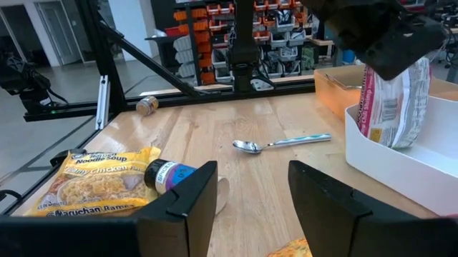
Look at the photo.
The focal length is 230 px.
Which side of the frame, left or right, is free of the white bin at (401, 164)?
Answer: Left.
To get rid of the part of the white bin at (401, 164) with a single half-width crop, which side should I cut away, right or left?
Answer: Right.
